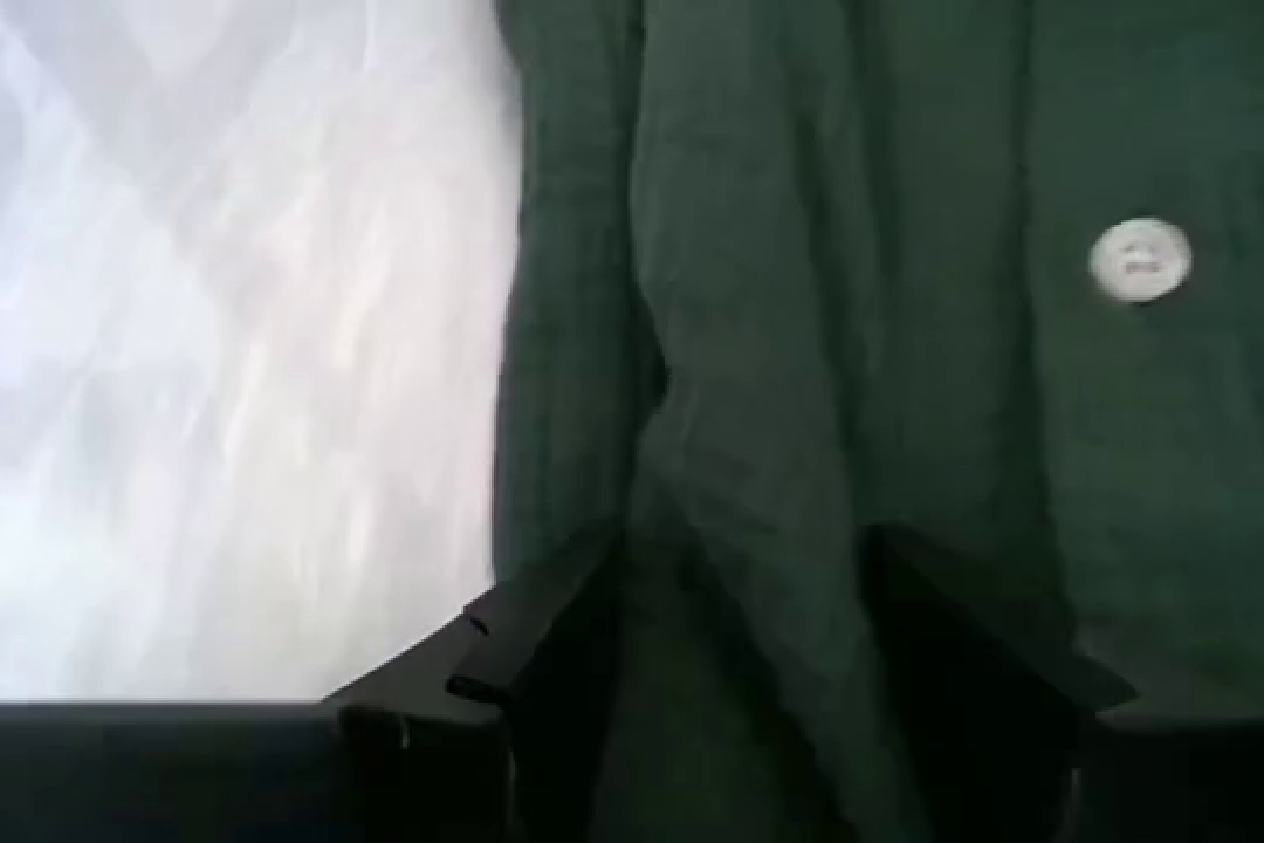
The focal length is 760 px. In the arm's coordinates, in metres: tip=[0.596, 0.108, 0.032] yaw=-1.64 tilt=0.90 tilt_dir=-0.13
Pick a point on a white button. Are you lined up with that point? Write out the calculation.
White button: pixel (1141, 258)
Spot straight below the gripper: (740, 553)
Gap right in the image ≈ 0.055 m
Gap up in the image ≈ 0.035 m
Image right, in the arm's axes = (cos(yaw), sin(yaw)) = (cos(-1.64), sin(-1.64)) = (-0.069, -0.998)
Image up, in the arm's axes = (-sin(yaw), cos(yaw)) = (0.998, -0.069)
Move = gap right × image right + gap up × image up = 0.055 × (-0.069, -0.998) + 0.035 × (0.998, -0.069) = (0.031, -0.057) m
Goal = tip + move = (0.596, 0.108) + (0.031, -0.057) = (0.627, 0.051) m
Length of the move = √(0.031² + (-0.057)²) = 0.065 m
Lined up (within 0.02 m)? 0.065 ≥ 0.02, so no
